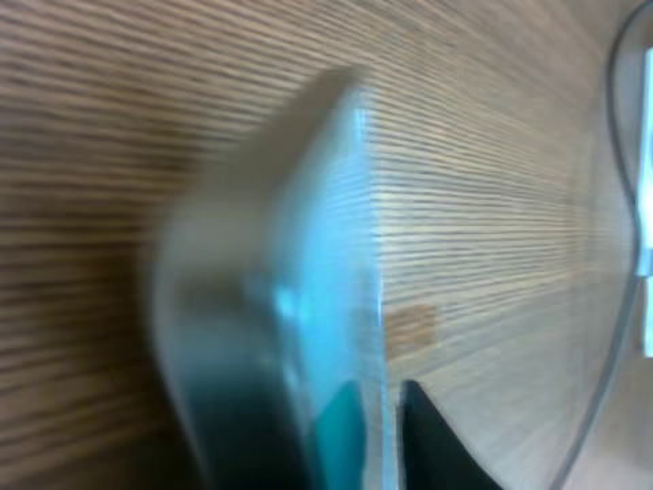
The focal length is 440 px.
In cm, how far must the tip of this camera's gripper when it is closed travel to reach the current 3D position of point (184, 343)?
4.0

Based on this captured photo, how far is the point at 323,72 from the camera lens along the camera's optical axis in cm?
11.3

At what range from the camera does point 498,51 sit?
0.173 metres

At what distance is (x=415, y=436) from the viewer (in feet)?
0.223

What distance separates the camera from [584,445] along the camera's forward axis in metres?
0.327

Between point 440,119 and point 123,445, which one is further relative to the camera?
point 440,119

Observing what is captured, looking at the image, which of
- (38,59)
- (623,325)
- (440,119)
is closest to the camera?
(38,59)

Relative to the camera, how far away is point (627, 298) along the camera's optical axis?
14.85 inches

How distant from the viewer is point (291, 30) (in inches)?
4.17

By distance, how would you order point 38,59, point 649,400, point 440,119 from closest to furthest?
point 38,59
point 440,119
point 649,400

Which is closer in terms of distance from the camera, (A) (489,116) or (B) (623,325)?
(A) (489,116)

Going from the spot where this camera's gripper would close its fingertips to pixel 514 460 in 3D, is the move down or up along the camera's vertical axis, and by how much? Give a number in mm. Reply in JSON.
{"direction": "down", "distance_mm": 83}

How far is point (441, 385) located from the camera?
16.8cm

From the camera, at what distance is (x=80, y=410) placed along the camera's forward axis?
0.084 m

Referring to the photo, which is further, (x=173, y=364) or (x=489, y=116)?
(x=489, y=116)

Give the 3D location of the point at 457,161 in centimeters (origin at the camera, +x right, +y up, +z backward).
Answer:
(4.9, 3.1, -15.9)

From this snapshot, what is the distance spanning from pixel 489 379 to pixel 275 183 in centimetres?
15.0

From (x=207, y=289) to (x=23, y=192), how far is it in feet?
0.110

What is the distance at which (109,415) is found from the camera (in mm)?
87

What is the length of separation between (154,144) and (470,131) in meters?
0.118

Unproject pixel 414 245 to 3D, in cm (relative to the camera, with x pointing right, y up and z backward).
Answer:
(3.0, 0.0, -14.7)

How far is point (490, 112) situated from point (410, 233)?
0.069 metres

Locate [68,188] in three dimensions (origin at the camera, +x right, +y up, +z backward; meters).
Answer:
(-0.043, 0.010, -0.079)

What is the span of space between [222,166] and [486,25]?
12.8cm

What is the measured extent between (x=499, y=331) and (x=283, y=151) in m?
0.146

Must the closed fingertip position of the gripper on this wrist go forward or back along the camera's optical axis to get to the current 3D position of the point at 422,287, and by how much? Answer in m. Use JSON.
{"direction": "forward", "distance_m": 0.058}

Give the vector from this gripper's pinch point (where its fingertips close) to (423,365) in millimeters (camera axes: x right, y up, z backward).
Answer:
(27, -10, -64)
